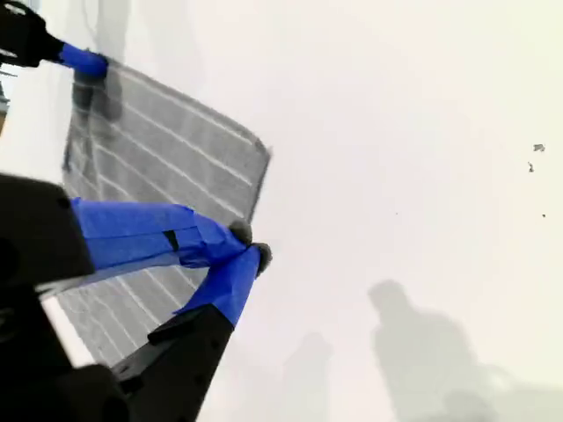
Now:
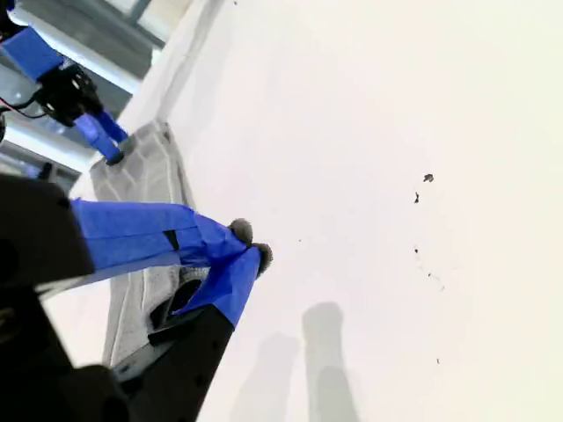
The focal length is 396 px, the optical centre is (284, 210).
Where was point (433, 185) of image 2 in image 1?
[548, 153]
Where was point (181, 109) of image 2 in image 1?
[145, 65]
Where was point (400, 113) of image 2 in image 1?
[485, 80]
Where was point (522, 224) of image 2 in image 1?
out of view
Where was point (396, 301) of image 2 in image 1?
[533, 259]
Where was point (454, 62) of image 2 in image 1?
[536, 26]
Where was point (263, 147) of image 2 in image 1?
[305, 115]
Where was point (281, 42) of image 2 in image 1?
out of view
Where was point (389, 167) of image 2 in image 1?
[488, 137]
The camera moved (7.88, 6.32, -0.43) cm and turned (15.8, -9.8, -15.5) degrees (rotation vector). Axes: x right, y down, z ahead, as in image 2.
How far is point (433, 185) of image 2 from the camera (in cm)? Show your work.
In image 1: (548, 153)
Lens distortion: small
With the camera's turn undone = (548, 153) rotated by (-15.8, 9.8, 15.5) degrees = (659, 358)
Shift in x = 659 - 433 = 226 px
Pixels from centre = 659 - 284 = 375 px
Depth = (focal length * move right - pixels from centre * move ahead) / shift = (396 * 7.88 - 375 * (-0.43)) / 226 = (3120.48 - (-161.25)) / 226 = 3281.73 / 226 = 14.5 cm
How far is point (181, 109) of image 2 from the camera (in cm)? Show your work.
In image 1: (145, 65)
Lens distortion: small
With the camera's turn undone = (145, 65) rotated by (-15.8, 9.8, 15.5) degrees = (249, 163)
Shift in x = 249 - 181 = 68 px
Pixels from centre = 249 - 284 = -35 px
Depth = (focal length * move right - pixels from centre * move ahead) / shift = (396 * 7.88 - (-35) * (-0.43)) / 68 = (3120.48 - 15.05) / 68 = 3105.43 / 68 = 45.7 cm
